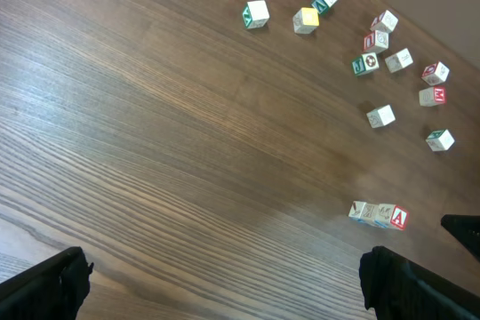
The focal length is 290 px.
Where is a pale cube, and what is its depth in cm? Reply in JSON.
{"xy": [255, 13], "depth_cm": 45.3}
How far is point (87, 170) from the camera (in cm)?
39.4
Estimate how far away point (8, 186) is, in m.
0.37
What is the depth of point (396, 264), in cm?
8.0
